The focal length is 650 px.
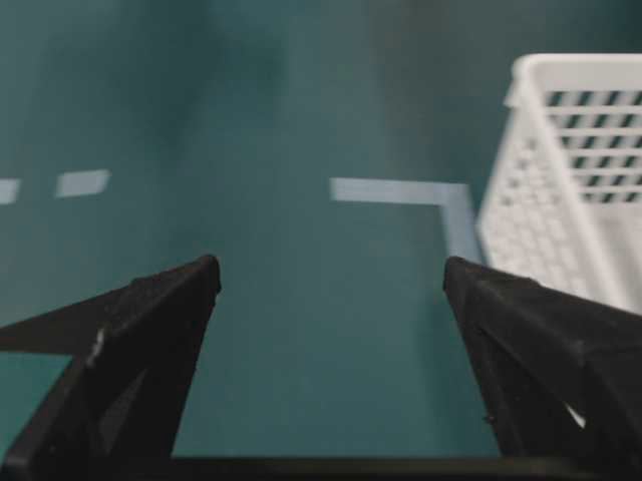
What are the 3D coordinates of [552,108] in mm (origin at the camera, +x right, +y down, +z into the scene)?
(120, -72, 332)

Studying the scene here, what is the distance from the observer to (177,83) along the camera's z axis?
0.451 m

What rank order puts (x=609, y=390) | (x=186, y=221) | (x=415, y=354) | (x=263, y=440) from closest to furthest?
(x=609, y=390) < (x=263, y=440) < (x=415, y=354) < (x=186, y=221)

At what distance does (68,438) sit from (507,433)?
7.7 cm

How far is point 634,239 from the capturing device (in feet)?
1.341

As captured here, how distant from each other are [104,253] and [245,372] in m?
0.109

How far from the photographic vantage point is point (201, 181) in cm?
40.6

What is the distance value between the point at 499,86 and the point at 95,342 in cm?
43.9

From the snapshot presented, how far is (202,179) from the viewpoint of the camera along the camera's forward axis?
40.7 cm

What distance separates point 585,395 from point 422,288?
0.292 metres

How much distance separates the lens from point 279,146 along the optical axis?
427mm

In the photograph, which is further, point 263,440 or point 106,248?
point 106,248

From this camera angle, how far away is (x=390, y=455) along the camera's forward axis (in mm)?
324

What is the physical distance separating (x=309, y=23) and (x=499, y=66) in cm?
14.8

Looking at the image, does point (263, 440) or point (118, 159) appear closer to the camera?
point (263, 440)

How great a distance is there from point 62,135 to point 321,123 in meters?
0.168

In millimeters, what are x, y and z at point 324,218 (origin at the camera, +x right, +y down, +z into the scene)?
(4, -19, 399)

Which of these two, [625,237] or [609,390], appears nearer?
[609,390]

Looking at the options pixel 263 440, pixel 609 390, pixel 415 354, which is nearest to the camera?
pixel 609 390

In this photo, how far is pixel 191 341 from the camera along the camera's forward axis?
0.444 feet

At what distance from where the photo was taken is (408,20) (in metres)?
0.513

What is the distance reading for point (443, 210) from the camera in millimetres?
411

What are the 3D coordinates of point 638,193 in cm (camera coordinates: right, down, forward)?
(20.0, -3.5, 40.5)
